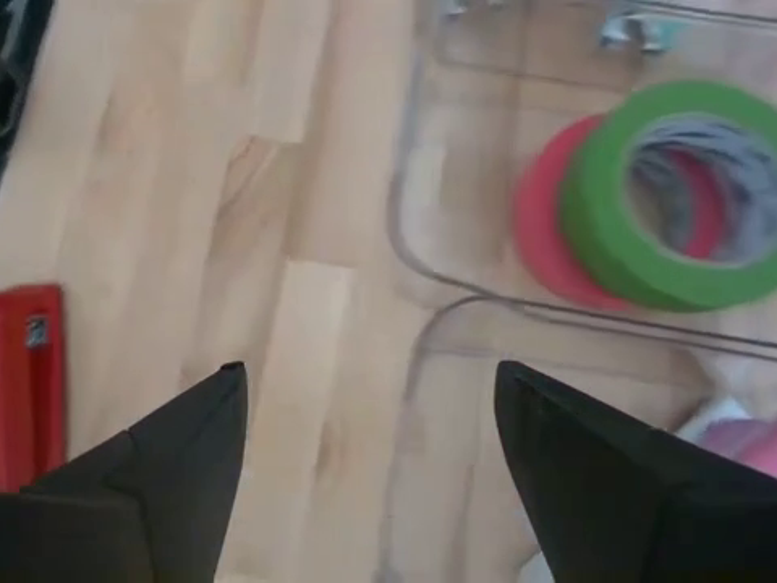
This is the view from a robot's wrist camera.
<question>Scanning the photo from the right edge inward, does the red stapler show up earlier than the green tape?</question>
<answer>no</answer>
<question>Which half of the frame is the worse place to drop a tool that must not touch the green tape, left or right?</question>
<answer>right</answer>
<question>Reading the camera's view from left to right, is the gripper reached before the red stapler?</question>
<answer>no</answer>
